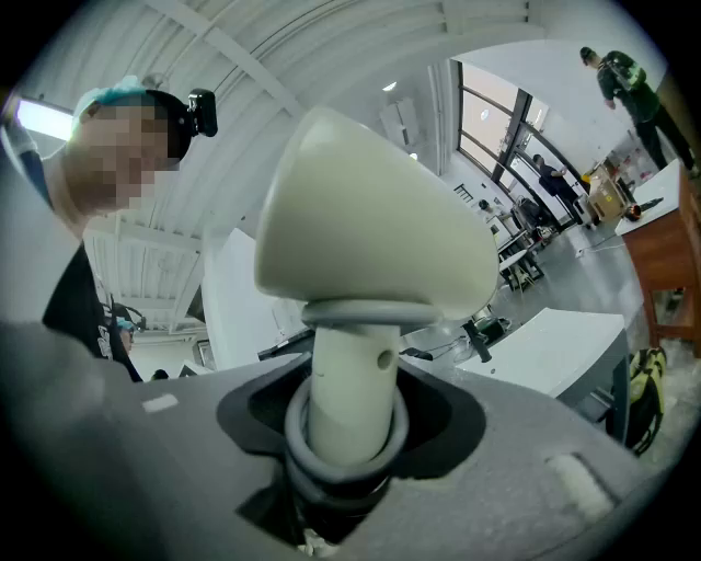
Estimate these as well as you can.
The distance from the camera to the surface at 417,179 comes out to 7.1cm.
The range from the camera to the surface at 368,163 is 6.2cm.
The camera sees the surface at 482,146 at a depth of 325.1cm.
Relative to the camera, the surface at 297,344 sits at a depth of 125.7cm.
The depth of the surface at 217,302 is 117.9cm.
